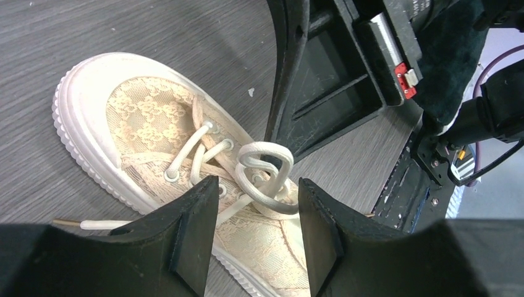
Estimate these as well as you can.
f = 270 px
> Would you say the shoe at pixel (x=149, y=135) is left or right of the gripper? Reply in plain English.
The shoe at pixel (x=149, y=135)? left.
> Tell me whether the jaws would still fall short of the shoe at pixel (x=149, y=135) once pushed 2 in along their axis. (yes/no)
No
